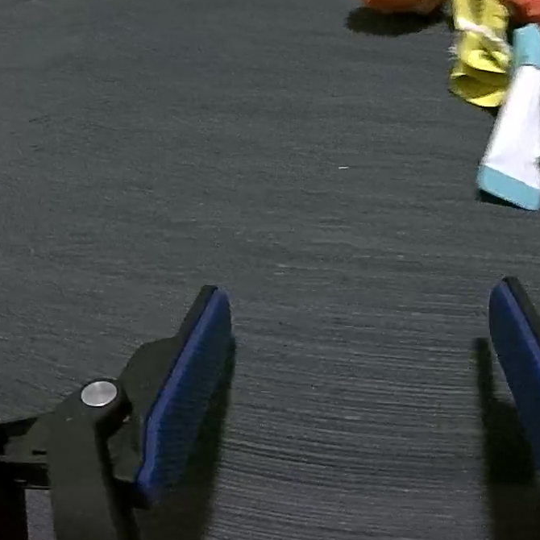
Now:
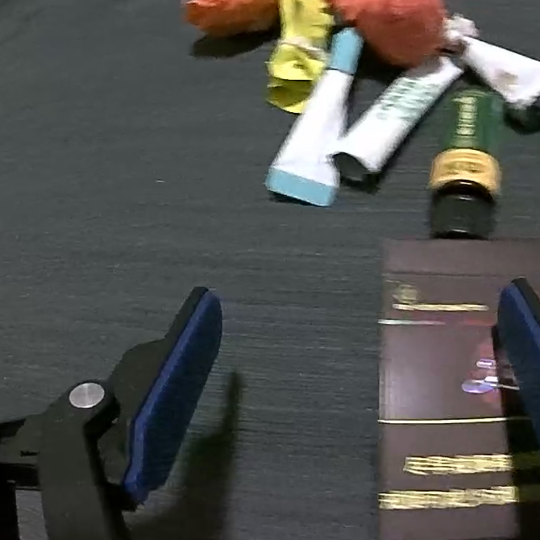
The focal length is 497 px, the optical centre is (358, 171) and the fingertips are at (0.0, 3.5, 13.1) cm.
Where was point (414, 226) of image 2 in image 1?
out of view
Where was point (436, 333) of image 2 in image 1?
out of view
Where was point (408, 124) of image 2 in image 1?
out of view
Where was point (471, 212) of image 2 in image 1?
out of view
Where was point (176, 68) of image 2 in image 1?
[334, 42]
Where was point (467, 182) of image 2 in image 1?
out of view
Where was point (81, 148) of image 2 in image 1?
[232, 120]
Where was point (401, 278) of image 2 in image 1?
out of view
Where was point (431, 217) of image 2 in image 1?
out of view
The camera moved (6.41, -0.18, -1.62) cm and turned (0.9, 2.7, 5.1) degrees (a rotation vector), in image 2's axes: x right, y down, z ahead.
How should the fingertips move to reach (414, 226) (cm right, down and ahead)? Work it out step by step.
In image 1: out of view, so can't triangulate
Depth by eye ≈ 17.1 cm
Right of the camera = (x − centre x) × depth / focal length = (414 − 358) × 17.1 / 497 = 1.9 cm
Down from the camera = (y − centre y) × depth / focal length = (226 − 171) × 17.1 / 497 = 1.9 cm
From the fingertips = (right, down, depth) − fingertips = (1.9, 1.9, 17.1) − (0.0, 3.5, 13.1) = (1.9, -1.6, 4.0) cm
Would closing now pinch that exact spot? no
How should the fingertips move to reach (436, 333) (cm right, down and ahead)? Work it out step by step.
In image 1: out of view, so can't triangulate
Depth by eye ≈ 11.7 cm
Right of the camera ≈ 1.9 cm
Down from the camera ≈ 4.0 cm
From the fingertips = (right, down, depth) − fingertips = (1.9, 4.0, 11.7) − (0.0, 3.5, 13.1) = (1.9, 0.5, -1.4) cm
Would closing now pinch that exact spot? yes
